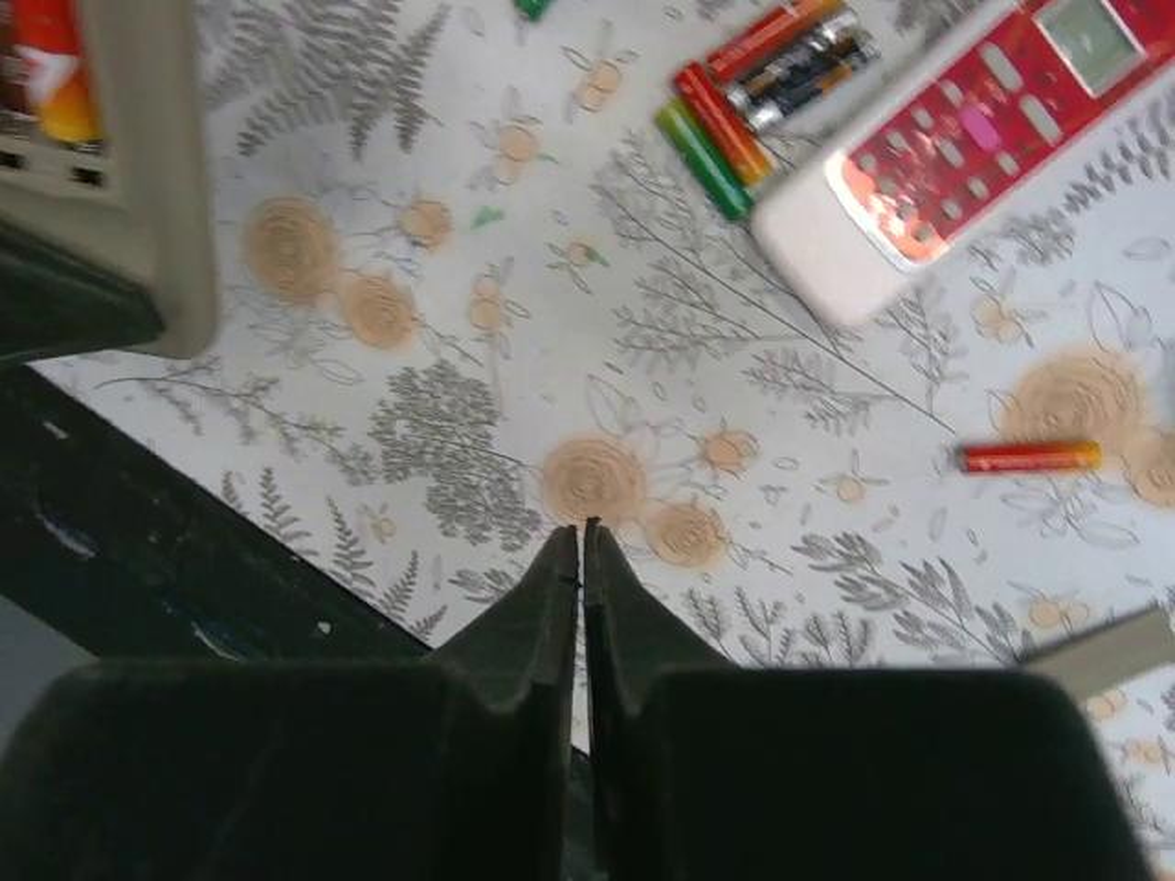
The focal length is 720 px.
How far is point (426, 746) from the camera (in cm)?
3.2
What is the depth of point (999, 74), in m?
0.205
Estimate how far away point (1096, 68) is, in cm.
20.2
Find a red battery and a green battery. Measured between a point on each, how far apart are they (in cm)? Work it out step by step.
Red battery: at (781, 26), depth ≈ 21.8 cm
Green battery: at (674, 120), depth ≈ 23.0 cm
Gap in the image plane ≈ 3.9 cm
Depth gap = 23.0 - 21.8 = 1.2 cm
Total distance = sqrt(gap in the image plane^2 + depth gap^2) = sqrt(3.9^2 + 1.2^2) = 4.1 cm
